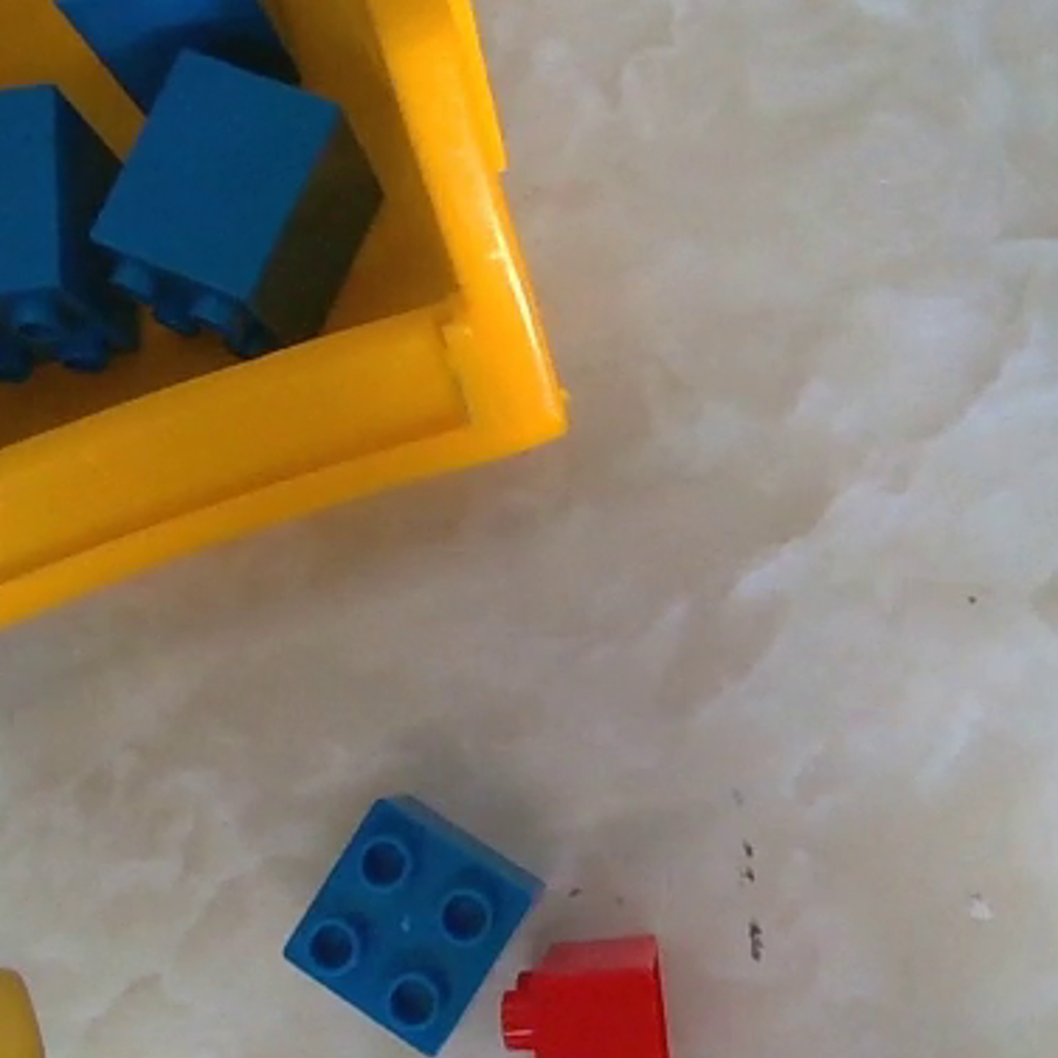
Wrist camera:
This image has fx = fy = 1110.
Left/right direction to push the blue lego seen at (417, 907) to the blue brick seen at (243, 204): left.
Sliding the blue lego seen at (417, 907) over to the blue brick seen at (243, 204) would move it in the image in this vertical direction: up.
